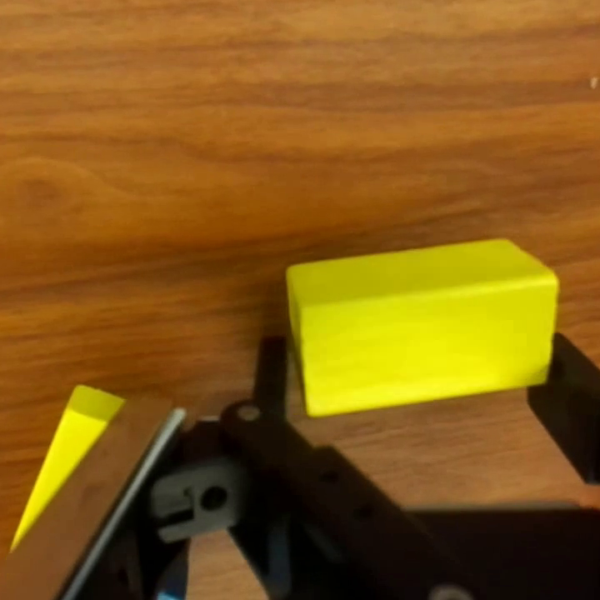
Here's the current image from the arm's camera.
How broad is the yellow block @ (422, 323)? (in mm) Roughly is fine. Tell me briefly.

Approximately 37 mm.

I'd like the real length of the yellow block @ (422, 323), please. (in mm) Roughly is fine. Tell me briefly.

Best guess, 59 mm.

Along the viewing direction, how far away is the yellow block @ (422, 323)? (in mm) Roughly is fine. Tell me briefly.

Looks like 134 mm.

